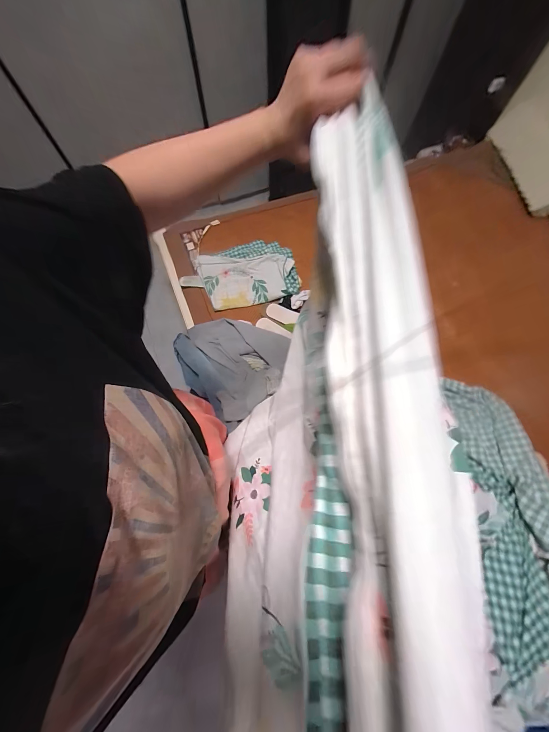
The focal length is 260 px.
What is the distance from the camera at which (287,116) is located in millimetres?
299

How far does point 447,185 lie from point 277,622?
1.773 m

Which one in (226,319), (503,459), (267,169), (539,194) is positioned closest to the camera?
(267,169)

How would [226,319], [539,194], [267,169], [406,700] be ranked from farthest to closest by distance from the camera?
[539,194], [226,319], [267,169], [406,700]

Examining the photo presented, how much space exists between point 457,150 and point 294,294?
1.210 metres

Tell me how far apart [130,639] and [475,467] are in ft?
2.643

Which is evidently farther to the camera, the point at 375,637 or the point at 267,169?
the point at 267,169

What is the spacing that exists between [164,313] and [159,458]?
1.005 metres

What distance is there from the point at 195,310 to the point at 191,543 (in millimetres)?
902

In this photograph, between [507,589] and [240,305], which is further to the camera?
[240,305]

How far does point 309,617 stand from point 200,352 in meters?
0.870

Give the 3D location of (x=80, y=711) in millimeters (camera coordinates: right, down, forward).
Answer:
(-134, 238, 179)

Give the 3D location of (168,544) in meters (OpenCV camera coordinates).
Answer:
(-0.101, 0.170, 0.247)

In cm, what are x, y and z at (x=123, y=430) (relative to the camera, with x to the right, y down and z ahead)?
(-13.6, 5.8, 23.4)

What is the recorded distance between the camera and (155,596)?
231 millimetres

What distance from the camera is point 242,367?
891mm

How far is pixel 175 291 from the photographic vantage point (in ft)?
3.536

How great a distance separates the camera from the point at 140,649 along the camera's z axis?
0.701ft

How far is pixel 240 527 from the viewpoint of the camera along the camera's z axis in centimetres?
52.3

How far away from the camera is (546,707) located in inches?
19.10

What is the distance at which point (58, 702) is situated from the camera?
6.73 inches

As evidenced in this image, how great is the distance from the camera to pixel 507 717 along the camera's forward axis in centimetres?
46.4

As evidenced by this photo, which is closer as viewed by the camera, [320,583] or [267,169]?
[320,583]
